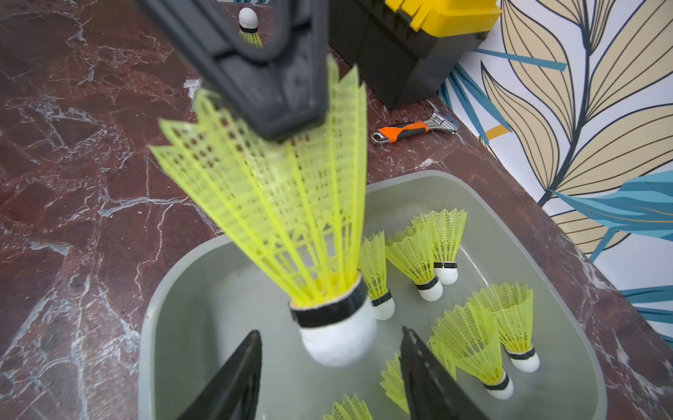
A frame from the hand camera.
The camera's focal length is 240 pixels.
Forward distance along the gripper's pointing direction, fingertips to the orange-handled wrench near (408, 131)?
35.0 centimeters
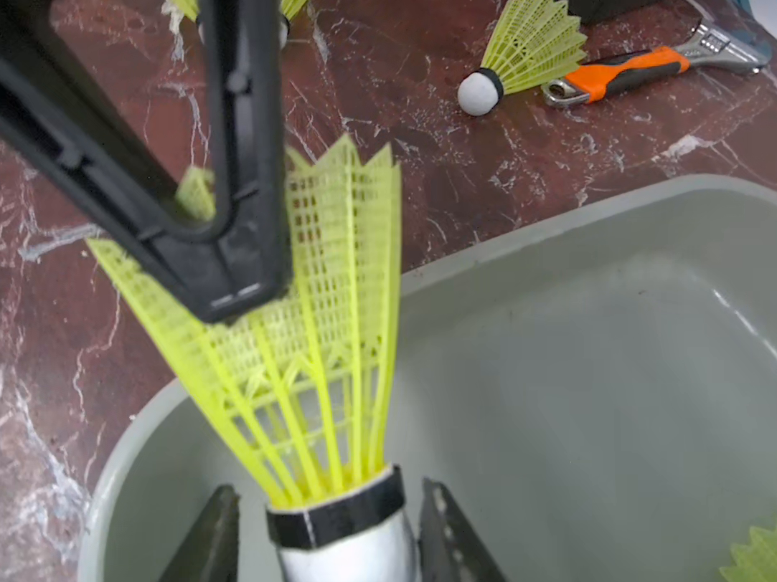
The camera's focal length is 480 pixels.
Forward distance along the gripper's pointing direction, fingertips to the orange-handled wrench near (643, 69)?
30.3 centimeters
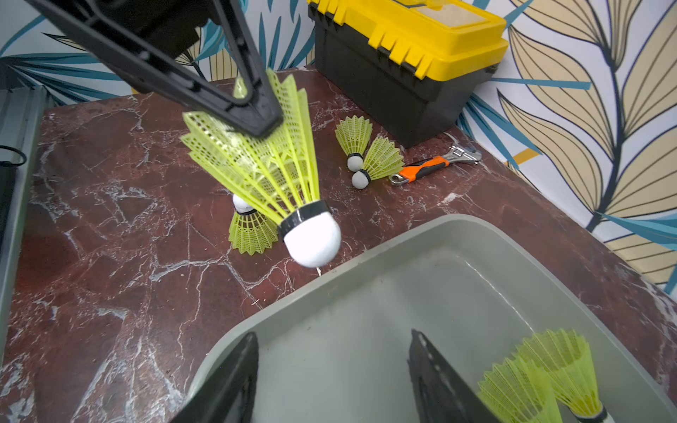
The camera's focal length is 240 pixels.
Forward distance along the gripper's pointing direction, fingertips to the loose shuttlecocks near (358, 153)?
32.0 centimeters
